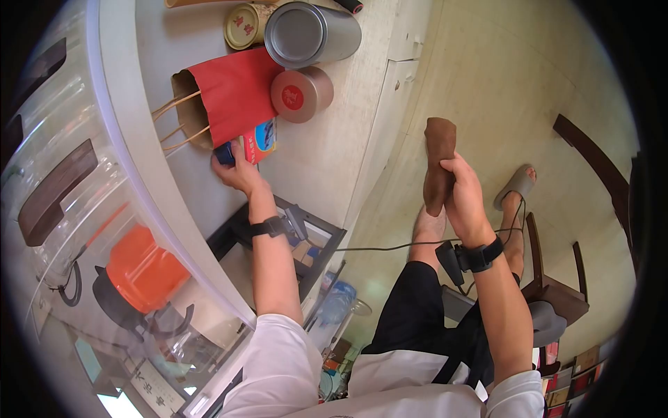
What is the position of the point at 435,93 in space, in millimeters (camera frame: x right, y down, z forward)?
(415, -411, 607)

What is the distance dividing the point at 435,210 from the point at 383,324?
1.087 ft

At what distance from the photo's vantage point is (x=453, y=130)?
0.26 metres

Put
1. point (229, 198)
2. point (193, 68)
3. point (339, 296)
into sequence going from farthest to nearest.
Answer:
point (339, 296)
point (229, 198)
point (193, 68)

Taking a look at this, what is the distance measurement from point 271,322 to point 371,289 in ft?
5.40

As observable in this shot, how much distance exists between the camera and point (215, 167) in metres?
0.42

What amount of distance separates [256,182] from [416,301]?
0.45 meters

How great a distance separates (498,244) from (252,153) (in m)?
0.49

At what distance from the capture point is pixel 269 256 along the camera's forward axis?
13.50 inches

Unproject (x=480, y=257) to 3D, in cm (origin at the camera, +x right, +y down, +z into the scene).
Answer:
(21.5, 6.7, 22.0)

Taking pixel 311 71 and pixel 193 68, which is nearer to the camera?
pixel 193 68

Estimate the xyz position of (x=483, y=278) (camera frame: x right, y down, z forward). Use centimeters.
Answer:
(22.6, 9.8, 21.8)

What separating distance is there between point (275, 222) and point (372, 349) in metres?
0.38

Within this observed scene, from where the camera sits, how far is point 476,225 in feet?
0.75

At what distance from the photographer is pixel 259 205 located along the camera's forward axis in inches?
14.82

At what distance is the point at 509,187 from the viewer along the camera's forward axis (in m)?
0.61

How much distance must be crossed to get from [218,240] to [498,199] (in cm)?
105.7

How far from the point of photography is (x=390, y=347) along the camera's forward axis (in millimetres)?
386

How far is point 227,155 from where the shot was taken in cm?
40.8

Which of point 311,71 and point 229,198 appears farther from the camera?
point 229,198

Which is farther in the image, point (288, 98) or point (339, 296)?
point (339, 296)

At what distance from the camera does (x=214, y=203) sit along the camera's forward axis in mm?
512

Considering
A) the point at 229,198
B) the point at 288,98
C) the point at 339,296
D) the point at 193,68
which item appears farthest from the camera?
the point at 339,296
